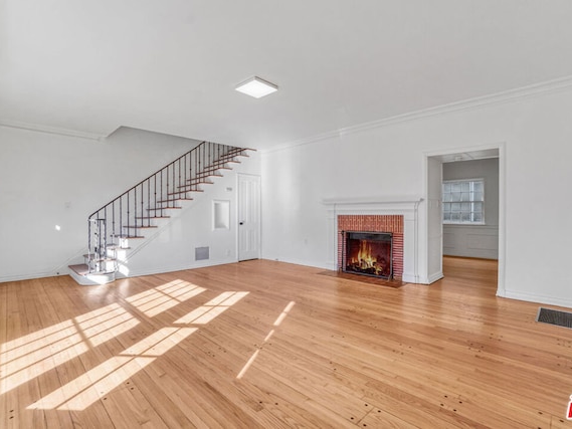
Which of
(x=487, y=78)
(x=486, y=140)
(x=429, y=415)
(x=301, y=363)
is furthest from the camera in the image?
(x=486, y=140)

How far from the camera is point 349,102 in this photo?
4750mm

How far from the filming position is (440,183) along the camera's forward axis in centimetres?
579

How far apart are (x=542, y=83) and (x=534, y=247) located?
215 centimetres

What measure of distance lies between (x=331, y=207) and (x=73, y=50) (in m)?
4.78

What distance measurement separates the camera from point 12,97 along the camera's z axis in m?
4.54

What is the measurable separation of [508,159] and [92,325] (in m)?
5.74

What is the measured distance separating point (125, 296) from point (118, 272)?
59.0 inches

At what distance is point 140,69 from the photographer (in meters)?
3.66

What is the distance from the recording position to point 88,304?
4320 millimetres

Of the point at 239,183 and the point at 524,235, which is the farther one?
the point at 239,183

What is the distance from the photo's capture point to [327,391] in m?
2.17

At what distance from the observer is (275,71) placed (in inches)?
145

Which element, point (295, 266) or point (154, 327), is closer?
point (154, 327)

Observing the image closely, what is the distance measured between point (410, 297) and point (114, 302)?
419 cm

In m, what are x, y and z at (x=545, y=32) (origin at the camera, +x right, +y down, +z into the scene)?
(2.44, -1.71, 2.86)

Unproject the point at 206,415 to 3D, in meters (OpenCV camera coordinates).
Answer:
(-0.49, 1.24, 1.93)

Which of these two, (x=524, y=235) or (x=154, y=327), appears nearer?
(x=154, y=327)

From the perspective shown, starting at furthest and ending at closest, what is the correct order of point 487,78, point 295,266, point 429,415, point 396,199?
point 295,266 > point 396,199 > point 487,78 > point 429,415

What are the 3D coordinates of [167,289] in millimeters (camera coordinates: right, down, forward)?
(-1918, 1224, 5097)

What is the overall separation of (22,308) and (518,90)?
720cm

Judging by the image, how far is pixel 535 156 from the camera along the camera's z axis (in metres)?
4.12

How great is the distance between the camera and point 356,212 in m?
6.10
